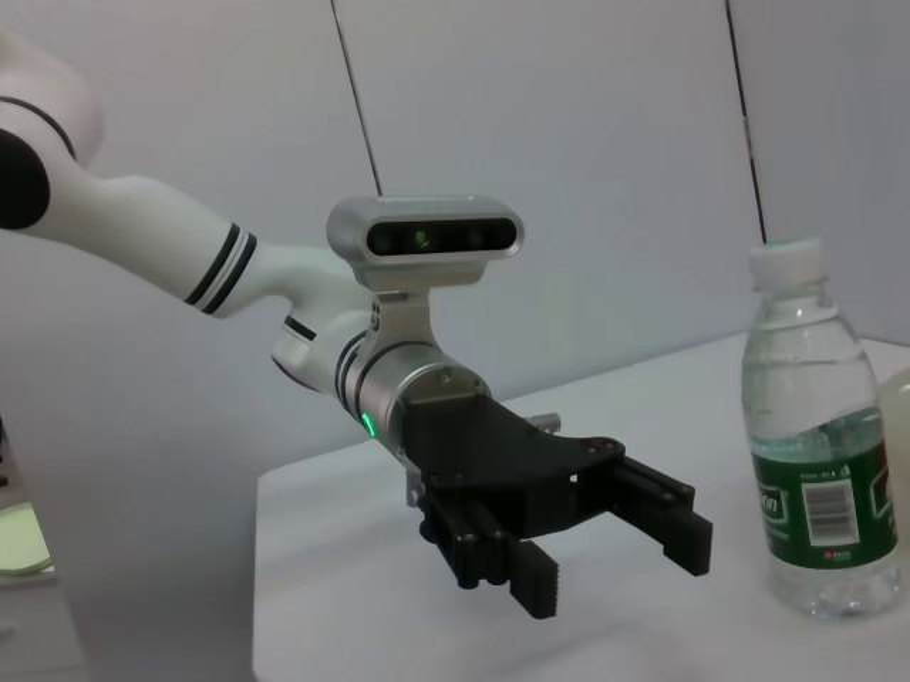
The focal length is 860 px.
What's the depth to the bottle? Round it.
=> 15 inches.
How long is the bottle physically? Round it.
=> 7 inches.
